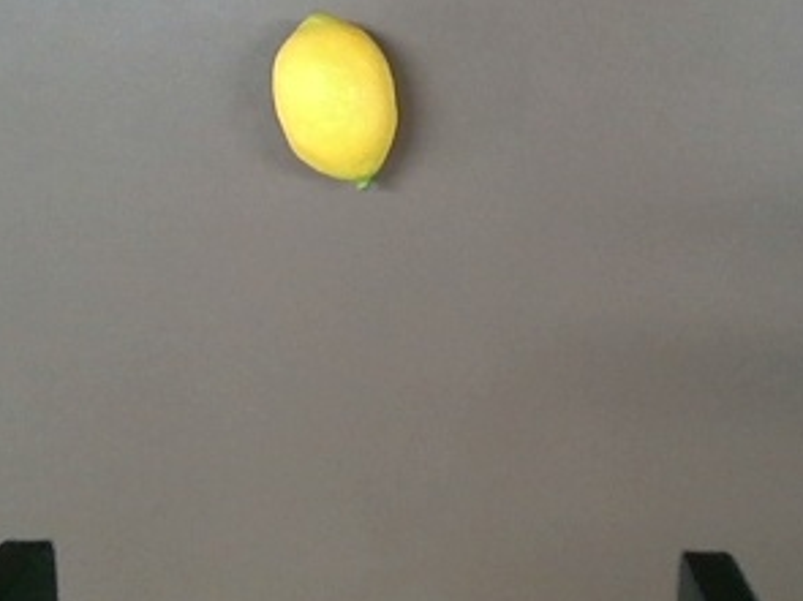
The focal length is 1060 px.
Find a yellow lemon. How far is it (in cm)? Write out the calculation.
Location: (336, 101)
Edge pixels: (312, 166), (358, 29)
Apparent span = √((358 − 312)² + (166 − 29)²) = 145 px
Real span ≈ 7.5 cm
Distance = focal length × real span / apparent span = 1060 × 7.5 / 145 = 54.8 cm
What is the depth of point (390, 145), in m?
0.561
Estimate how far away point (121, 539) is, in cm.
62.9
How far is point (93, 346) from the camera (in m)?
0.614
